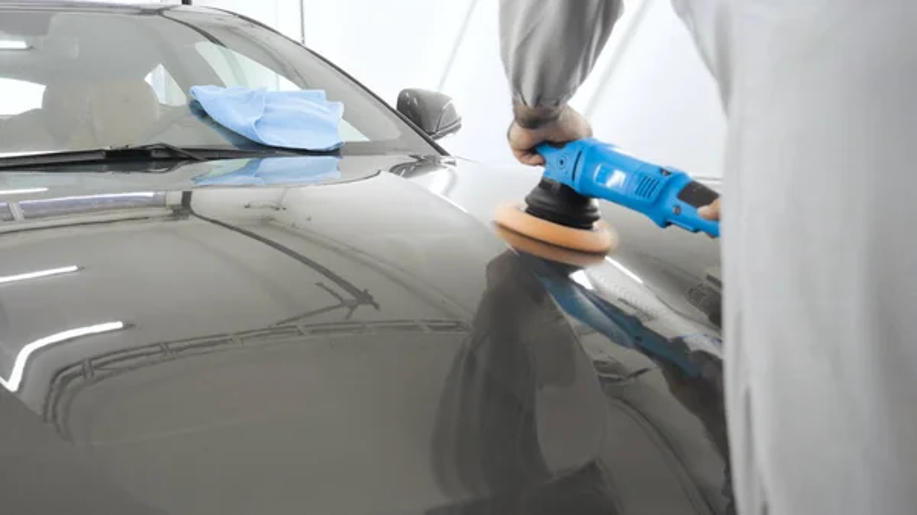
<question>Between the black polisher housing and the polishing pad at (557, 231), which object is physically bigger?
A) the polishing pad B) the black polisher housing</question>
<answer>A) the polishing pad</answer>
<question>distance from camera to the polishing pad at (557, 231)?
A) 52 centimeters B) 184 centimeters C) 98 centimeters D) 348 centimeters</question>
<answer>B) 184 centimeters</answer>
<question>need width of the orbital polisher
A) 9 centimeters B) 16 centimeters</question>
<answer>B) 16 centimeters</answer>
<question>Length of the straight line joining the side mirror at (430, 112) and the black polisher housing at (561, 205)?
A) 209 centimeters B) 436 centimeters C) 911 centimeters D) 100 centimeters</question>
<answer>D) 100 centimeters</answer>
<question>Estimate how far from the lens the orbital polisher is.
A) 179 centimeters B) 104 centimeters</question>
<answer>A) 179 centimeters</answer>
